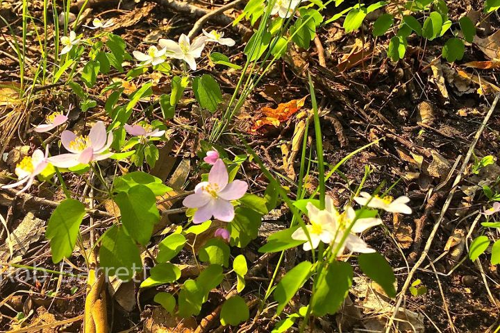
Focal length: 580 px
**Question:** Need the green leaf near [64, 228]'s length. No need to be exact.
**Answer:** around 0.02 m

**Question:** Checking: how far is the green leaf near [64, 228] from the pink flower near [215, 195]? No need to be exact.
**Answer:** around 0.04 m

**Question:** Determine the physical width of the pink flower near [215, 195]. No need to be exact.
**Answer:** around 0.02 m

**Question:** Tell me the distance between the camera and the green leaf near [64, 228]. No need to be exact.
**Answer:** around 0.16 m

